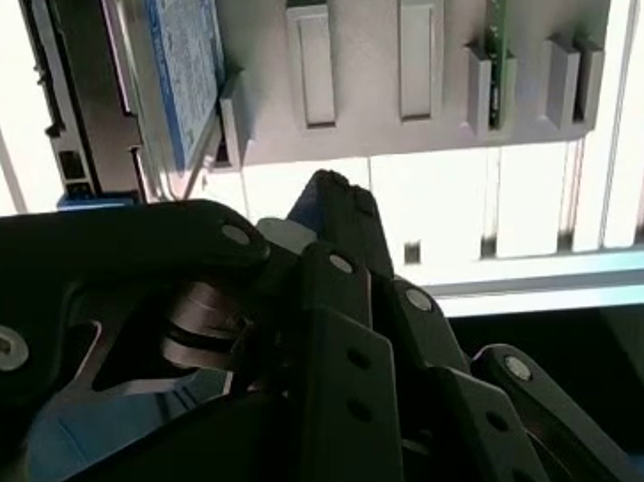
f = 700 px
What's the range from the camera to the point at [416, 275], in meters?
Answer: 0.379 meters
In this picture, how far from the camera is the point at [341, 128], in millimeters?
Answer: 326 millimeters
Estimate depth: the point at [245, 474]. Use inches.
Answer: 3.1 inches
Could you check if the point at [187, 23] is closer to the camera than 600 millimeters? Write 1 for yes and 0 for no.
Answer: 1
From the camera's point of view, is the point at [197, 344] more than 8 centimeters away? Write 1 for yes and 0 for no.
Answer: 1
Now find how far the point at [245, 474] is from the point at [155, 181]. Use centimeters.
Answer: 12.3 centimeters
